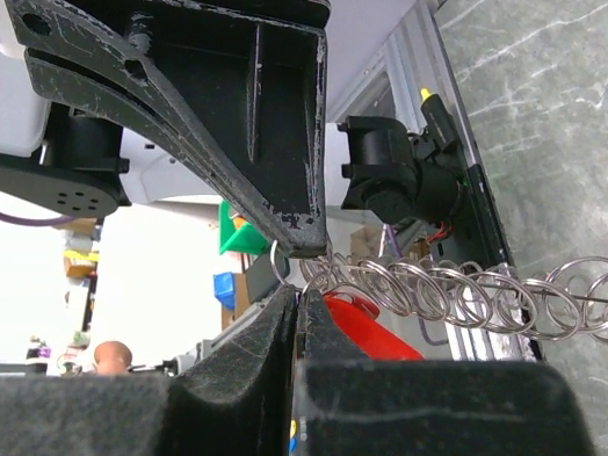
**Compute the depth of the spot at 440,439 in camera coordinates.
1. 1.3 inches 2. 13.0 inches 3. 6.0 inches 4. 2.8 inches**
1.

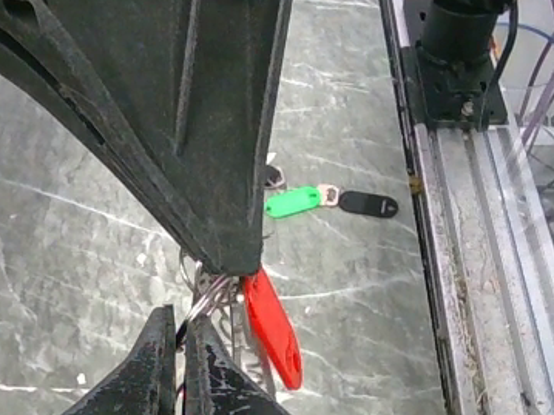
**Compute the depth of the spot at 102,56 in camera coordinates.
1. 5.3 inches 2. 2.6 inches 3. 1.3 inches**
1.

